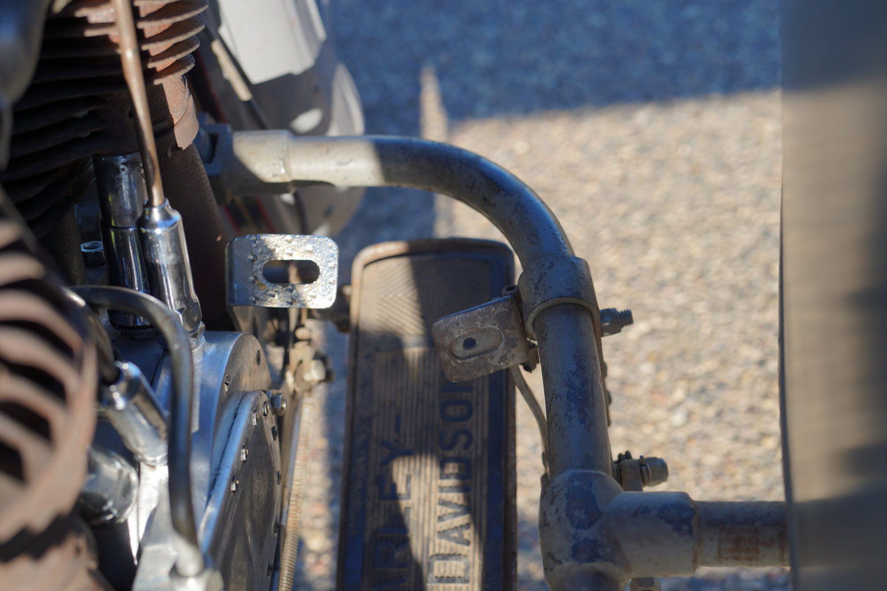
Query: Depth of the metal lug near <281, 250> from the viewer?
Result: It's about 703 mm away.
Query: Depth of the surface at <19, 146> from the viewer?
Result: It's about 570 mm away.
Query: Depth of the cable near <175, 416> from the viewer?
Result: It's about 540 mm away.
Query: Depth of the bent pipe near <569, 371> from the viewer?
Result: It's about 619 mm away.
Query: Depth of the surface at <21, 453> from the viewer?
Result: It's about 474 mm away.
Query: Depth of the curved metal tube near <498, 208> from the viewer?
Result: It's about 731 mm away.
